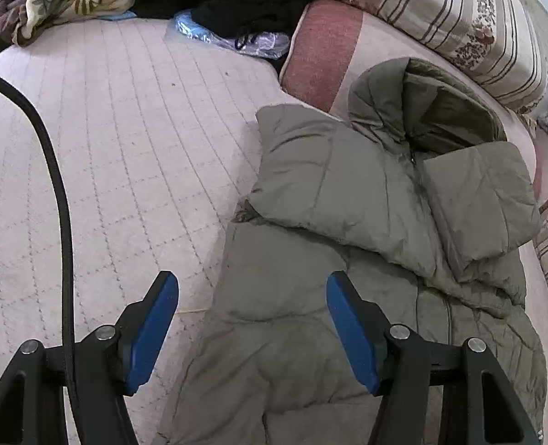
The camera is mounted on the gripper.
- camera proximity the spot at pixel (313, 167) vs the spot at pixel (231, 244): spot at pixel (231, 244)
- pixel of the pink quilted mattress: (81, 171)
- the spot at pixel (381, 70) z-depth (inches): 13.1
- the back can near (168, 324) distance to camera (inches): Not found.
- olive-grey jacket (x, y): (337, 217)
